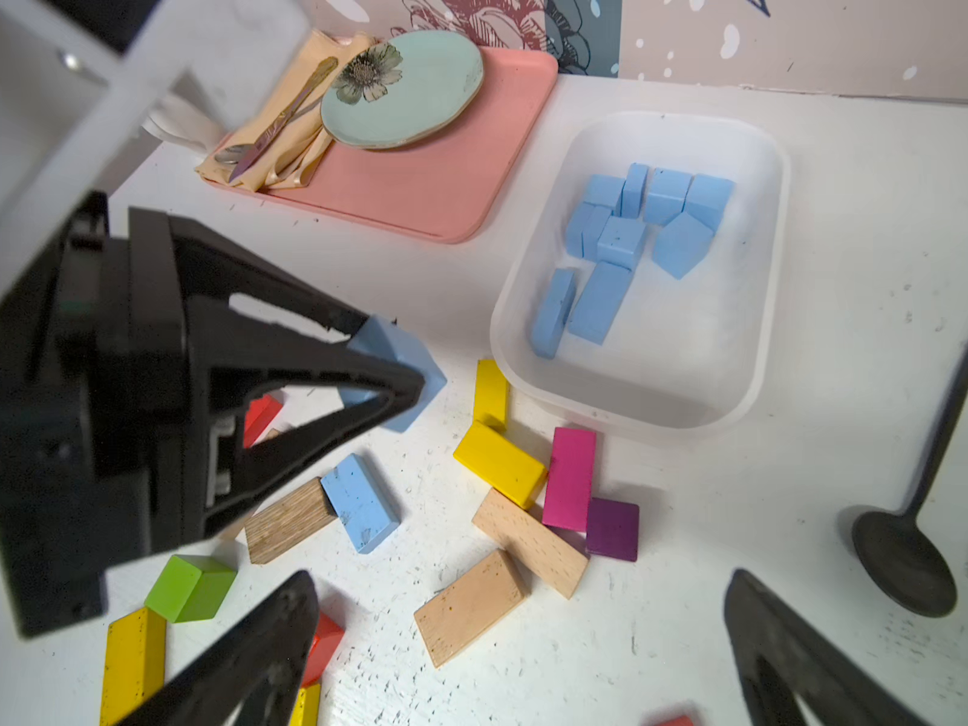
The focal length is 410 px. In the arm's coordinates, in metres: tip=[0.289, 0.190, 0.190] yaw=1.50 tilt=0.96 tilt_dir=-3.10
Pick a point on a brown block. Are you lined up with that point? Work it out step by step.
Brown block: pixel (286, 522)
Spot straight below the gripper: (565, 592)
Offset right in the image ≈ -0.194 m
Offset up in the image ≈ 0.038 m
Image right, in the arm's axes = (cos(yaw), sin(yaw)) = (cos(1.50), sin(1.50)) = (0.071, 0.997)
Image up, in the arm's axes = (-sin(yaw), cos(yaw)) = (-0.997, 0.071)
Move = offset right · image right + offset up · image up = -0.194 · (0.071, 0.997) + 0.038 · (-0.997, 0.071) = (-0.052, -0.191) m
Goal = tip + move = (0.289, 0.190) + (-0.052, -0.191) = (0.237, -0.001) m
Distance to move = √((-0.052)² + (-0.191)²) = 0.198 m
Lined up (within 0.02 m)? 0.198 ≥ 0.02, so no
